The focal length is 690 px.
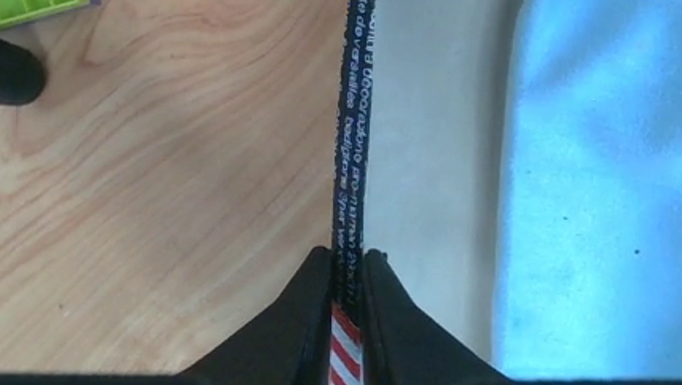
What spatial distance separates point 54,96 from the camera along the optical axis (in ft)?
0.739

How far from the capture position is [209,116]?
22.4 cm

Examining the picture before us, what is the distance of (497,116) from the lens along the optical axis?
0.519 feet

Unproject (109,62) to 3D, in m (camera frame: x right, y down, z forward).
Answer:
(-0.075, -0.042, 0.222)

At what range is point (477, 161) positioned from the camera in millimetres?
159

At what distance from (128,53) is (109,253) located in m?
0.068

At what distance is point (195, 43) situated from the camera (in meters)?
0.220

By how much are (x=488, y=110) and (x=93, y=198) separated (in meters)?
0.140

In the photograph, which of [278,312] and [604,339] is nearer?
[278,312]

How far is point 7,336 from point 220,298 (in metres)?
0.078

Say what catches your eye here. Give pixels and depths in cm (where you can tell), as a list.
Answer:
- light blue cloth [646,185]: 14.7 cm
- printed glasses case [410,73]

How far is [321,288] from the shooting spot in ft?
0.383

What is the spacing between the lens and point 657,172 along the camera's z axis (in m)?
0.145

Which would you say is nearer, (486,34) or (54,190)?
(486,34)

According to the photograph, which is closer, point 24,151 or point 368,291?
point 368,291

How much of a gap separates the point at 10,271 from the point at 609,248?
19.4 centimetres

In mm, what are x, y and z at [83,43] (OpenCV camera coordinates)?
(-83, -48, 221)

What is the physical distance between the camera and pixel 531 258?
6.45 inches
